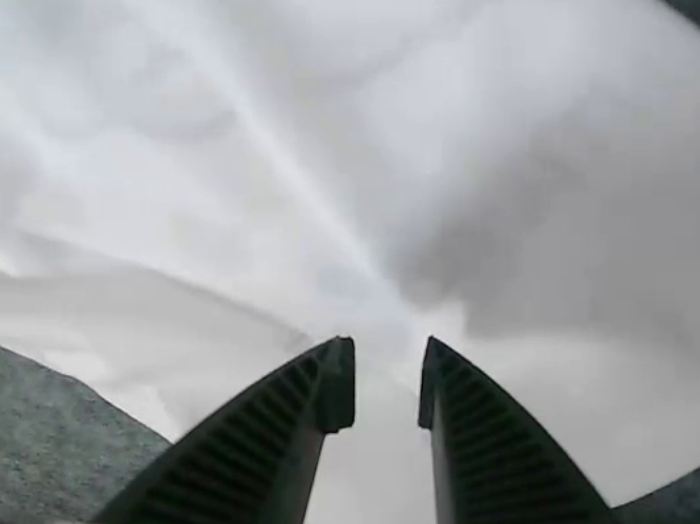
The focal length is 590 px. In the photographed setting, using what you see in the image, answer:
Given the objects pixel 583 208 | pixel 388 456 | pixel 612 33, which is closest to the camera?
pixel 612 33

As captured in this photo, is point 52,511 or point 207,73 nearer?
point 207,73

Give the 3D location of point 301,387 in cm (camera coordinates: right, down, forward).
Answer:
(-0.9, 2.4, 11.4)

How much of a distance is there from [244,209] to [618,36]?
0.083 m

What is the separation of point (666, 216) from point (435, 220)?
0.154ft

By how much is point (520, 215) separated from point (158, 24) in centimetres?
8.0

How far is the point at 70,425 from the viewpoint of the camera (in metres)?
0.199

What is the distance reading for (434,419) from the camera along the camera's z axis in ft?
0.362

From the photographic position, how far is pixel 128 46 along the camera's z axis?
0.385 ft

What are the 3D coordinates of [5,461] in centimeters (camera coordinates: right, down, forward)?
(-12.1, 7.1, 22.0)

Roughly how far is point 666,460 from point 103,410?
0.546 ft

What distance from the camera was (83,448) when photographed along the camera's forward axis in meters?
0.206

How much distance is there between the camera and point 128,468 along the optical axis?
0.684 ft

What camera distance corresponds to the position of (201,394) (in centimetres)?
17.8

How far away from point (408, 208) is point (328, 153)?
0.020 metres

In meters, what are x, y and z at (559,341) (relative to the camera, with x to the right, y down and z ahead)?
(0.051, 0.019, 0.141)

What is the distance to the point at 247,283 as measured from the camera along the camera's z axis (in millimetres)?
149

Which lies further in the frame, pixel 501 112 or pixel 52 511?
pixel 52 511

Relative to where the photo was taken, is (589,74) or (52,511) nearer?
(589,74)

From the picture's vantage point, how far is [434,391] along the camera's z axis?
11.4cm

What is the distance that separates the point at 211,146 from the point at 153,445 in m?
0.115

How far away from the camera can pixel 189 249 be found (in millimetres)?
145

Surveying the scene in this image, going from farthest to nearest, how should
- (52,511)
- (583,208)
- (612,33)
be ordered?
(52,511) → (583,208) → (612,33)
